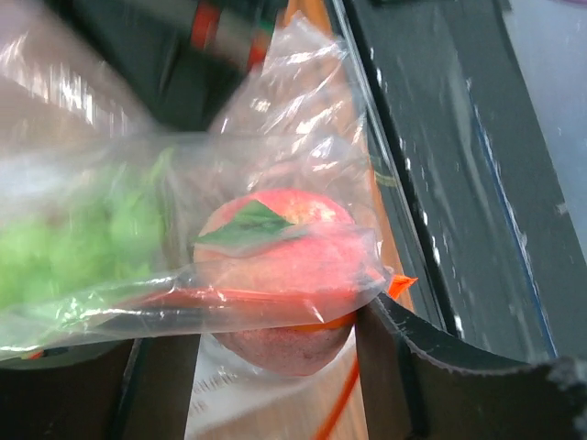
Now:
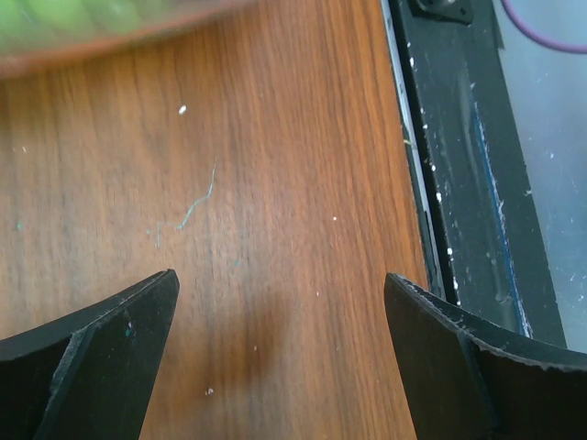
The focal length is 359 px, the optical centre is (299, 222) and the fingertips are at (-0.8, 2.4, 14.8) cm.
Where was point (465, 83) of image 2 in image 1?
[459, 83]
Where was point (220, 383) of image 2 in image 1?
out of view
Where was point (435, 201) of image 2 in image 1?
[432, 261]
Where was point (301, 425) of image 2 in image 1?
out of view
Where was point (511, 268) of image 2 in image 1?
[544, 318]
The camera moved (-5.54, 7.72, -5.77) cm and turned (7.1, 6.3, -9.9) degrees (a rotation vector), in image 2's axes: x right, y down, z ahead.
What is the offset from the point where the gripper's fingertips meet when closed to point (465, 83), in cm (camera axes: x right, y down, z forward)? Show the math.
Same point in image 1: (459, 83)
Lens distortion: small
Without the rotation = (459, 83) rotated by (-7.1, -6.3, 9.9) degrees = (425, 160)
Disparity in y = 160 - 83 = 77 px
Pixels from centre = 160 - 222 = -62 px
Depth = (focal length * move down - pixels from centre * move ahead) / disparity = (359 * 7.72 - (-62) * (-5.77)) / 77 = (2771.48 - 357.74) / 77 = 2413.74 / 77 = 31.3 cm
Right of the camera: about 14.7 cm
Down from the camera: about -12.3 cm
From the fingertips = (right, down, depth) - fingertips = (14.7, -12.3, 31.3) - (-0.8, 2.4, 14.8) = (15.5, -14.7, 16.5) cm
Between the fingers? no
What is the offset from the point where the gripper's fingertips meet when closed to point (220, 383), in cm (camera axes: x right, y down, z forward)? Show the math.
Same point in image 1: out of view, so can't triangulate
Depth: about 18.1 cm
Right of the camera = (x - centre x) * depth / focal length = (220 - 299) * 18.1 / 359 = -4.0 cm
Down from the camera = (y - centre y) * depth / focal length = (383 - 222) * 18.1 / 359 = 8.1 cm
From the fingertips = (right, down, depth) - fingertips = (-4.0, 8.1, 18.1) - (-0.8, 2.4, 14.8) = (-3.2, 5.7, 3.3) cm
Between the fingers? no
